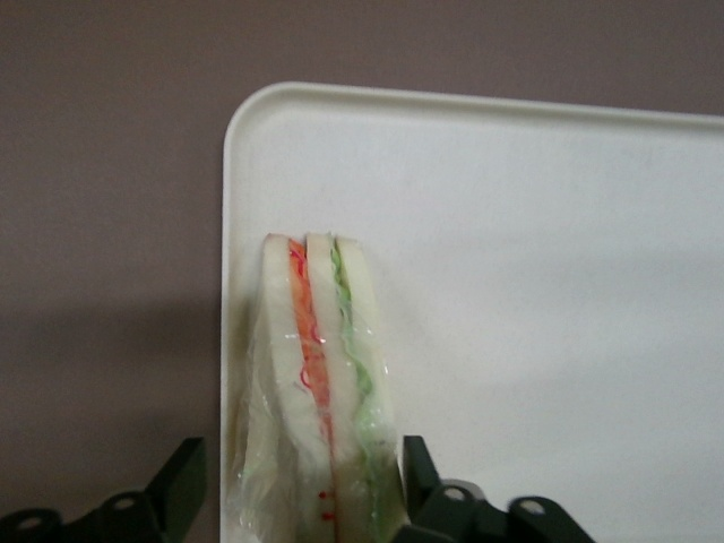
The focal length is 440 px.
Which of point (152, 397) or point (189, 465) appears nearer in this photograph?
point (189, 465)

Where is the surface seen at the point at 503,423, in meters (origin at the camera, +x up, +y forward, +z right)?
(-0.083, 0.248, 0.079)

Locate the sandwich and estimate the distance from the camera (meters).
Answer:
[321,386], 0.157 meters

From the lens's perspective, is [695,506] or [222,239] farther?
[695,506]

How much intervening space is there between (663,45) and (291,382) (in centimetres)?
28.6

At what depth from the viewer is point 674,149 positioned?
0.857ft

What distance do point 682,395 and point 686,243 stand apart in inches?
3.62

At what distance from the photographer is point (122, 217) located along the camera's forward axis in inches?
8.67

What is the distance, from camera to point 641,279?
26.0 cm

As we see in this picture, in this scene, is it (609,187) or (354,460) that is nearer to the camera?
(354,460)

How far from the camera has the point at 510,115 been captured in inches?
9.71

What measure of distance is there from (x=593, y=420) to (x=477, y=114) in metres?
0.189

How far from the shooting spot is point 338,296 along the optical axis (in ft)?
0.607

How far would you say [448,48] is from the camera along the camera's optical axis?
0.788 ft

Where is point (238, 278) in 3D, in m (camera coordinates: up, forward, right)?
(-0.001, 0.226, -0.066)

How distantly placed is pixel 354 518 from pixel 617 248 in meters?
0.213

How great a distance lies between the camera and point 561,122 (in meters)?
0.252

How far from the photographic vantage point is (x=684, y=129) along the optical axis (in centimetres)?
26.4
